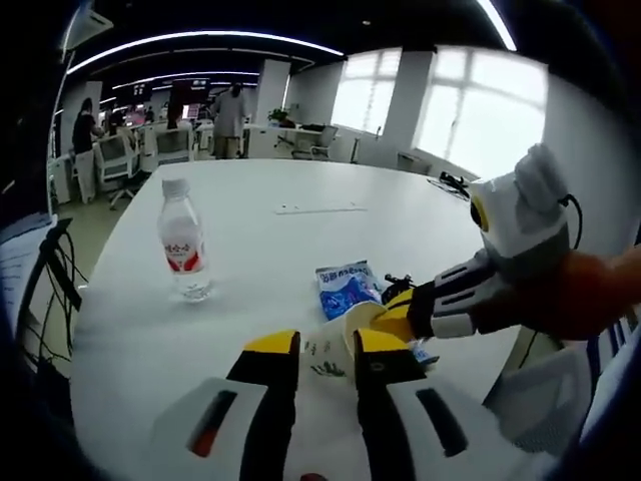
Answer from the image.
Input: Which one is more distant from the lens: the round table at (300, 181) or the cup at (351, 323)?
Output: The round table.
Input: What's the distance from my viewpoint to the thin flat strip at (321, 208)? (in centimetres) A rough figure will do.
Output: 59 cm.
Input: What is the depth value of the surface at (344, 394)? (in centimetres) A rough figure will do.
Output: 19 cm.
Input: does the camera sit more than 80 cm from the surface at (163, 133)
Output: Yep.
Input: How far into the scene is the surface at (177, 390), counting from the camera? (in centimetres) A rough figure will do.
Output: 14 cm.
